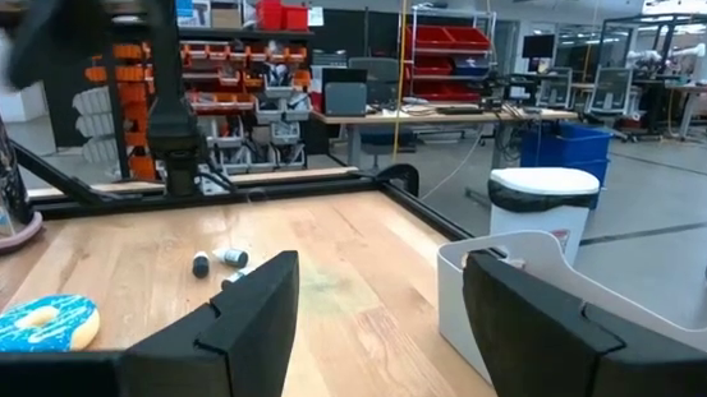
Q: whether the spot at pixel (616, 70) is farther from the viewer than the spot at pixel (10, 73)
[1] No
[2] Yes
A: [2]
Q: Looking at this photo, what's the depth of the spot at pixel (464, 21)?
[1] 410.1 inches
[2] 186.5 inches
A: [2]
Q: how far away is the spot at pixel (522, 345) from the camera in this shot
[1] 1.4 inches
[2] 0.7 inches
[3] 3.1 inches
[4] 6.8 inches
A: [3]
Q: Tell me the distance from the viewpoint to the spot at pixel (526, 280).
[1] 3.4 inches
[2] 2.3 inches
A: [1]
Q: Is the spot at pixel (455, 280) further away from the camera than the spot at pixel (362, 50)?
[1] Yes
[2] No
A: [2]
